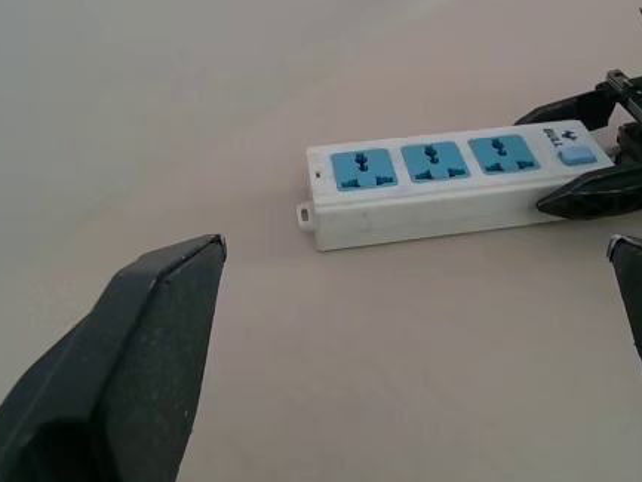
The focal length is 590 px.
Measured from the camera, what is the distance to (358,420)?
255mm

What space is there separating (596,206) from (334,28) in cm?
29.5

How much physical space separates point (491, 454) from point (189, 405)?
0.190m

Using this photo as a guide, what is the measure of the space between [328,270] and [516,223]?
109 mm

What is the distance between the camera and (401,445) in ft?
0.809

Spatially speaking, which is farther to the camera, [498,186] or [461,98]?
[461,98]

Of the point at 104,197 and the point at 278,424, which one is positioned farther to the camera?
the point at 104,197

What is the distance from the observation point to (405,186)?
1.009ft

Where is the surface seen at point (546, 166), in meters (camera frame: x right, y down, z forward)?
(0.123, -0.041, 0.312)

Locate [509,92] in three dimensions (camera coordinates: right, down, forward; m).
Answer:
(0.140, -0.111, 0.422)

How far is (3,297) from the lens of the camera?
31.3 centimetres

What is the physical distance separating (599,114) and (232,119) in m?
0.244

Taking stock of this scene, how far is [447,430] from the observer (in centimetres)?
25.0

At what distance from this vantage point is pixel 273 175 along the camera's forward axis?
37.0cm

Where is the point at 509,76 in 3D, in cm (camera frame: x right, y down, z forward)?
(14.6, -12.8, 43.9)

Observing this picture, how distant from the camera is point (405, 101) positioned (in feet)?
1.376

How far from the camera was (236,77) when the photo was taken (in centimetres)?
45.4

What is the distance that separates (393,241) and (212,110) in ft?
0.598

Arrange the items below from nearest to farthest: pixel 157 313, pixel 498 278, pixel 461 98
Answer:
pixel 157 313, pixel 498 278, pixel 461 98

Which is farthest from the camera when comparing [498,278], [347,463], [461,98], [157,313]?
[461,98]

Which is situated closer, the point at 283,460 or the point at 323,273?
the point at 283,460

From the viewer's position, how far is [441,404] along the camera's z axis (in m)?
0.258

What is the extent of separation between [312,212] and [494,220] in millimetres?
101
